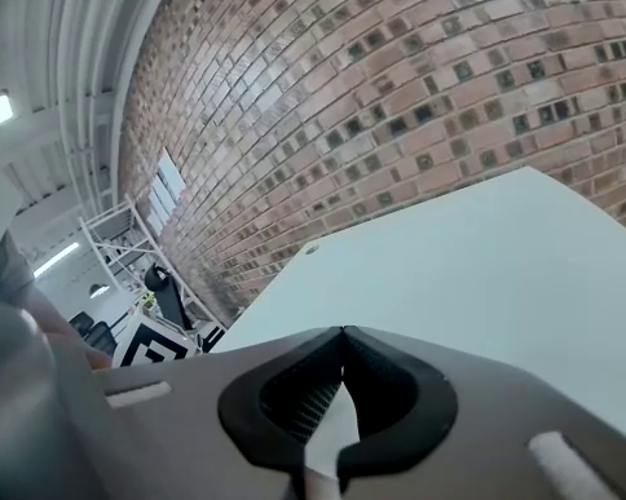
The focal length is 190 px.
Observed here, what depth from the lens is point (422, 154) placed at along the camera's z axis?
43.7 cm

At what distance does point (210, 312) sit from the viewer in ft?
7.216

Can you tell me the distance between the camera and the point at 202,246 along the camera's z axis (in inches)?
53.36

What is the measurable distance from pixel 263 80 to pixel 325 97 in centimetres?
24.7

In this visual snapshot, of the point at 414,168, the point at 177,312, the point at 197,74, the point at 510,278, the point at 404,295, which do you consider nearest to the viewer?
the point at 510,278

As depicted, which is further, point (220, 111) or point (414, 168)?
point (220, 111)

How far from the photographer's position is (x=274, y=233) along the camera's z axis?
89.2 cm

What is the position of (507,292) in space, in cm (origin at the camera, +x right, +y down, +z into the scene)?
(22.3, 5.6, 16.1)

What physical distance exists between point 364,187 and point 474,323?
496mm

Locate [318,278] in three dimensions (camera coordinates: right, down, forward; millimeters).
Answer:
(14, 72, 492)

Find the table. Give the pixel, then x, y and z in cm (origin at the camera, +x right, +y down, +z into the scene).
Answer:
(508, 269), at (24.9, 3.2, 17.8)

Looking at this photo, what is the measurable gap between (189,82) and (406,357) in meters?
1.174

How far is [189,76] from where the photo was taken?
2.095ft

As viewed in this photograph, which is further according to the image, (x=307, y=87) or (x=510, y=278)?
(x=307, y=87)

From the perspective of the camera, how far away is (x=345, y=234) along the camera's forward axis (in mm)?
639

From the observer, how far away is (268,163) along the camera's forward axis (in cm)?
69.9

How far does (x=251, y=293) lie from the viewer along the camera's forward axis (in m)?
1.363

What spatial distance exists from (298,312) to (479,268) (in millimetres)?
349
